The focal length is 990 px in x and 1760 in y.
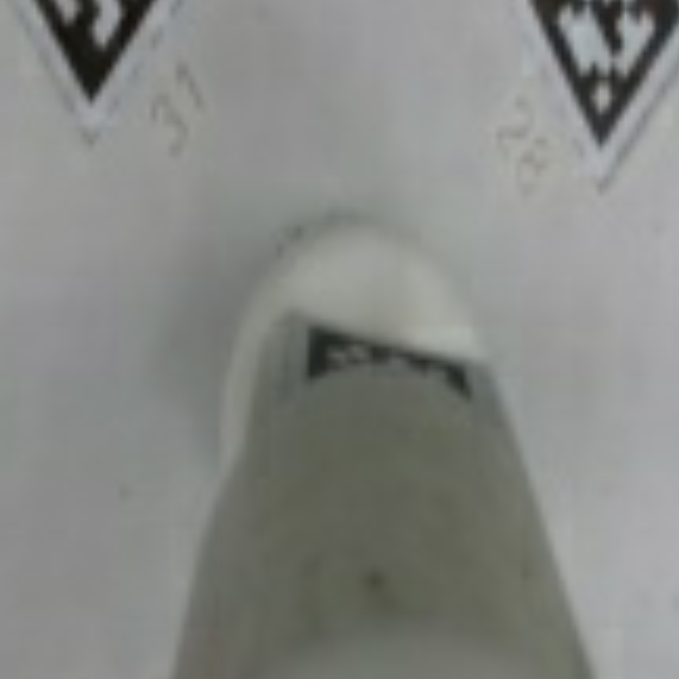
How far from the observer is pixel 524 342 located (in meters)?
0.180

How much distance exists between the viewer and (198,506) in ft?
0.568

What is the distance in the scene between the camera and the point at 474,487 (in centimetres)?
8.8

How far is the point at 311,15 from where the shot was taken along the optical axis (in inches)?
6.81

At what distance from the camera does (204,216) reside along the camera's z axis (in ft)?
0.564

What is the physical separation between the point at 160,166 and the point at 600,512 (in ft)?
0.285

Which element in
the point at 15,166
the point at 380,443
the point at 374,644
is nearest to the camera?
the point at 374,644

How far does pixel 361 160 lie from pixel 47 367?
2.27 inches

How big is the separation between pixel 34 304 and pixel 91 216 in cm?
1.3

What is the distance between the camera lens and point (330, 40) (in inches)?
6.83

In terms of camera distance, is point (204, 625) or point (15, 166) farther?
point (15, 166)

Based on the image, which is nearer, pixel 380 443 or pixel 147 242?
pixel 380 443

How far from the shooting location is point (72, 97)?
0.553ft

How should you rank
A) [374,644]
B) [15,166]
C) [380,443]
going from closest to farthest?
[374,644] < [380,443] < [15,166]

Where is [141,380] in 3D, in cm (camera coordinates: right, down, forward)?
(-3.4, 0.4, 17.1)

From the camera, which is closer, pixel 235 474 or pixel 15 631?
pixel 235 474

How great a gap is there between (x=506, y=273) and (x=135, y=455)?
0.068 m

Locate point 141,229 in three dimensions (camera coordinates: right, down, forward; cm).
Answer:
(-3.4, -1.1, 17.1)

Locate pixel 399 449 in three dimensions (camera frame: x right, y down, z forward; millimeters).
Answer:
(5, 6, 90)

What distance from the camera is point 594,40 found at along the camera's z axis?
0.588 ft

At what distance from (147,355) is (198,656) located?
9.4 centimetres

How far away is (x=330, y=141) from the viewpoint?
0.571ft

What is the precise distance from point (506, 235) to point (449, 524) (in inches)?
4.04
